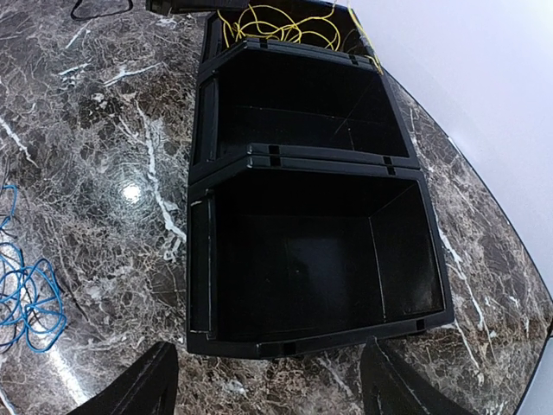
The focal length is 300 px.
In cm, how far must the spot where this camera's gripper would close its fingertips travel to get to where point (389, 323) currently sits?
10.1

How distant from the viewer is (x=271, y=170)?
186 mm

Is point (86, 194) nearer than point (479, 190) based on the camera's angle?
Yes

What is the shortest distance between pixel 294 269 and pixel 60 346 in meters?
0.203

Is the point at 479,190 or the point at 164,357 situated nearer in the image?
the point at 164,357

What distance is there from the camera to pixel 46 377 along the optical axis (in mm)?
160

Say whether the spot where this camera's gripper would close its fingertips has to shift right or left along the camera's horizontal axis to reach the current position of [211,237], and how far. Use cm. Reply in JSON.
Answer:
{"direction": "left", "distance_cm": 3.8}

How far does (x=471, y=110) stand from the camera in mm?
347

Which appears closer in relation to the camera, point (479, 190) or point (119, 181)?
point (119, 181)

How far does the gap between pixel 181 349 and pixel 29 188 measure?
7.90 inches

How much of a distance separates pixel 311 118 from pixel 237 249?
16.6cm

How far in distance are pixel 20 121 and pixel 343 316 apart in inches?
15.03

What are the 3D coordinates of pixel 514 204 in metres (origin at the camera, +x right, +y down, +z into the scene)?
(0.384, -0.006, 0.352)

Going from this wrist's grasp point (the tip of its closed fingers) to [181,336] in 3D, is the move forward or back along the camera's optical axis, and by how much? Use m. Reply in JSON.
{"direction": "forward", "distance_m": 0.109}

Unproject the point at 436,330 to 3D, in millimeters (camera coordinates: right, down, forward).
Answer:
(170, 124, 249)

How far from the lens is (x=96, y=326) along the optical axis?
0.188 metres

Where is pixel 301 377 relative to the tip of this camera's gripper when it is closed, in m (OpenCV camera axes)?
(0.026, 0.082, 0.115)

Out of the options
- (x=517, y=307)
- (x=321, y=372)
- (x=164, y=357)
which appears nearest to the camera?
(x=164, y=357)

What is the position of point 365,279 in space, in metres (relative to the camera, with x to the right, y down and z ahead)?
(0.087, 0.064, 0.251)

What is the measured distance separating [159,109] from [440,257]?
0.937 feet

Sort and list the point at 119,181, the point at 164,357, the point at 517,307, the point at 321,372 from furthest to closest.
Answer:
the point at 517,307 > the point at 119,181 > the point at 321,372 > the point at 164,357

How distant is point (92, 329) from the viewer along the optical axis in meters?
0.186

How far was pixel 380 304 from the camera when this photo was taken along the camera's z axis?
244 millimetres

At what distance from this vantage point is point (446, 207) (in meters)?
0.313

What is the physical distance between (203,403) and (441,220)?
0.999ft

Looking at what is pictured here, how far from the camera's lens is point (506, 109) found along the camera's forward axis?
11.80 inches

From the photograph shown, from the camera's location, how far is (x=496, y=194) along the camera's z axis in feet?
1.221
